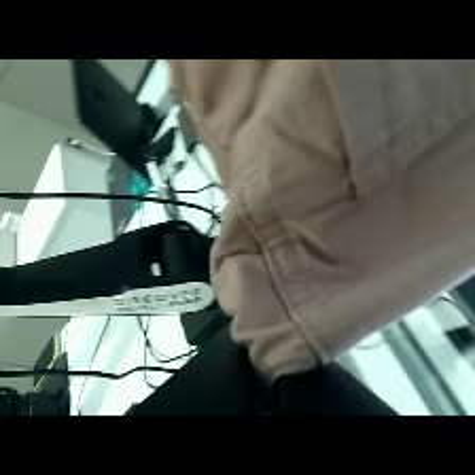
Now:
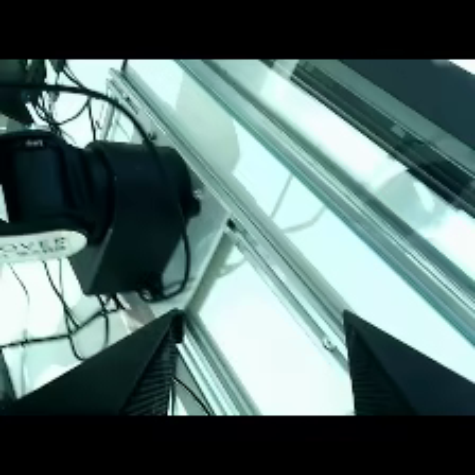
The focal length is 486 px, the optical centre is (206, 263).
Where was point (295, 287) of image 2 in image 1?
hidden
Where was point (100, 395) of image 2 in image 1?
on the gripper
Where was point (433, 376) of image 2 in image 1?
on the gripper
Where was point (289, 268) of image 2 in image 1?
hidden
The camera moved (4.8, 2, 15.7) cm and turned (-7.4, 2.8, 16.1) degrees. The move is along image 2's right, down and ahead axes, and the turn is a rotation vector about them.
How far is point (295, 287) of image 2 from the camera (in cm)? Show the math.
Match in image 1: hidden, so can't triangulate
Estimated depth ≈ 37.2 cm
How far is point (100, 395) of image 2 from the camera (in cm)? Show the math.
Match in image 1: it moves with the camera, so can't triangulate
Estimated depth ≈ 10.6 cm
